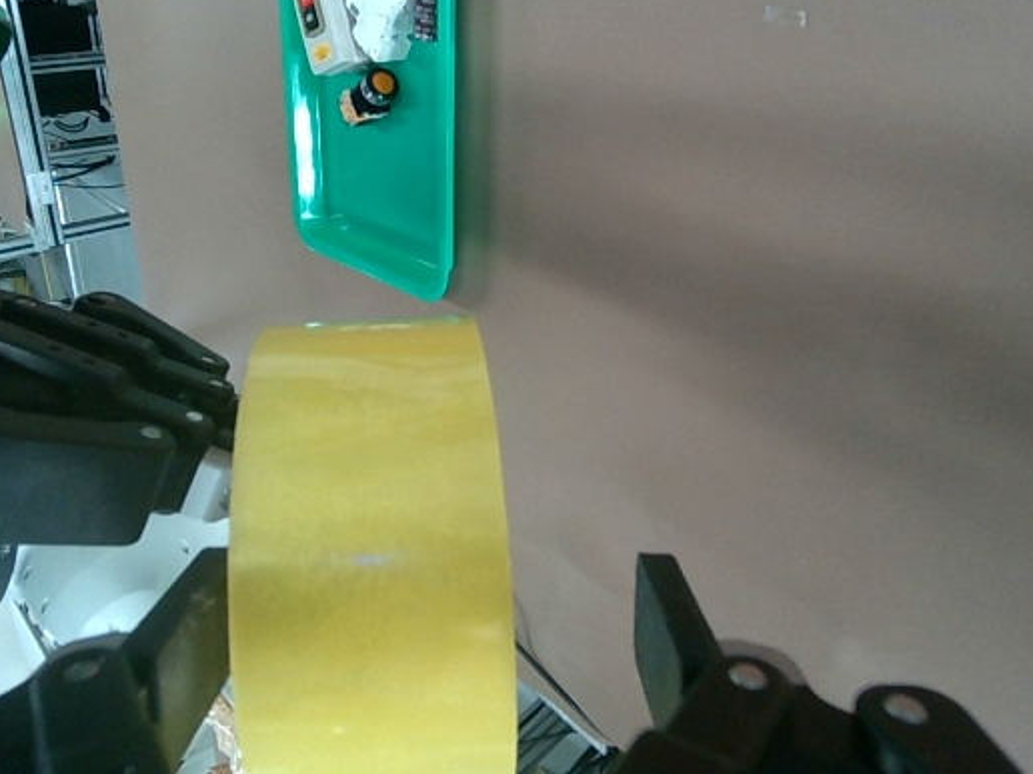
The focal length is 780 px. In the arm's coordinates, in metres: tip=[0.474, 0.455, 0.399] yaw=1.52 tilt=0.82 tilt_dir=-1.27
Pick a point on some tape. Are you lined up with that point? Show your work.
Tape: pixel (367, 555)
Going straight down, the gripper lands at: (444, 578)
Error right in the picture ≈ 0.006 m (as if seen from straight overhead; perspective puts the point's pixel left of the landing spot)
Error up in the picture ≈ 0.023 m
Picture right, in the arm's axes = (cos(yaw), sin(yaw)) = (cos(1.52), sin(1.52)) = (0.051, 0.999)
Picture up, in the arm's axes = (-sin(yaw), cos(yaw)) = (-0.999, 0.051)
Move = error right · picture right + error up · picture up = 0.006 · (0.051, 0.999) + 0.023 · (-0.999, 0.051) = (-0.023, 0.007) m
Goal = tip + move = (0.474, 0.455) + (-0.023, 0.007) = (0.451, 0.462) m
Distance to move = √((-0.023)² + 0.007²) = 0.024 m
Lined up (within 0.02 m)? 0.024 ≥ 0.02, so no
